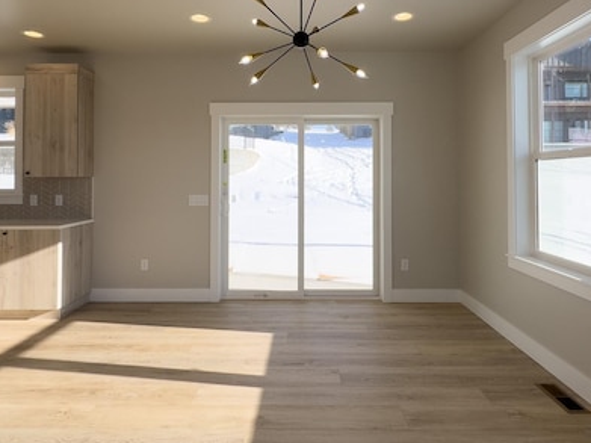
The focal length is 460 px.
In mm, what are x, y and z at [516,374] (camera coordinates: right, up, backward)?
(1444, -993, -2964)

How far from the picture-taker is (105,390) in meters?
2.81

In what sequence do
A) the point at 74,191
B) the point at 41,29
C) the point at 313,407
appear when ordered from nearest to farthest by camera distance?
the point at 313,407 → the point at 41,29 → the point at 74,191

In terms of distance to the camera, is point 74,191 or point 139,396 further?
point 74,191

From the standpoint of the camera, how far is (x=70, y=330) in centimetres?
402

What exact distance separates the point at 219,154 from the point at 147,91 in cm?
103

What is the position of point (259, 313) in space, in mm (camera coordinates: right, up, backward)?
(-344, -885, -4466)

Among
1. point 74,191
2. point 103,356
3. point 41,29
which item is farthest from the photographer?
point 74,191

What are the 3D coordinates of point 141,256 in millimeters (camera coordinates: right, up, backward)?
(-1643, -365, -4971)

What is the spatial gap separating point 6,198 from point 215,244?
7.29ft

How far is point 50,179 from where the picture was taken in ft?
16.1

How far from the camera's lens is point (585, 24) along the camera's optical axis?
2706 millimetres

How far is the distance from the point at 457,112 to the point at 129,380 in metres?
3.97

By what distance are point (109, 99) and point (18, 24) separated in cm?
106

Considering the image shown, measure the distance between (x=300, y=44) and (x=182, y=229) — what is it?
2.84 m

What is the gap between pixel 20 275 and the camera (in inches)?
167

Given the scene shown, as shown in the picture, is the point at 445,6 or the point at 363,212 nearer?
the point at 445,6

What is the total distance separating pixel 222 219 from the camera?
503 centimetres

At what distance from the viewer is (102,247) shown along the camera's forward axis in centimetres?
498

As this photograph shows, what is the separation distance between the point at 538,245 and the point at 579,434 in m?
1.59

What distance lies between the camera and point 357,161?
197 inches

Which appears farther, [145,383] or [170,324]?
[170,324]

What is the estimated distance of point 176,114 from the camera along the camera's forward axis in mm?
4894
